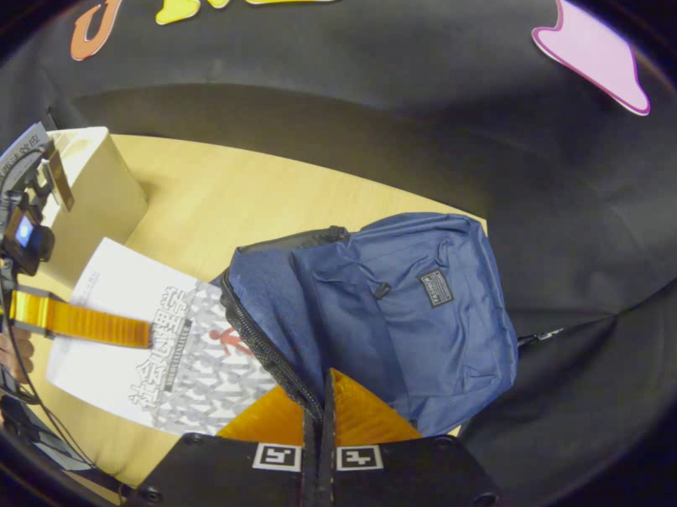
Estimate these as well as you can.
distance from camera to the point at 315,207, in centimetres? Leave out the unit.
46.4
Farther one, the point at 376,194 or the point at 427,142?
point at 376,194
Let me know the depth of the point at 341,114. In centimetres, please. Leave out the unit.
35.3
is the point at 172,149 further away than 90 centimetres from cam
True or false?
False
Would you say the point at 320,218 or the point at 394,92 is farther from the camera?
point at 320,218
The point at 427,142 to the point at 376,194, how far, in centimetres? Leave out the unit.
16.7
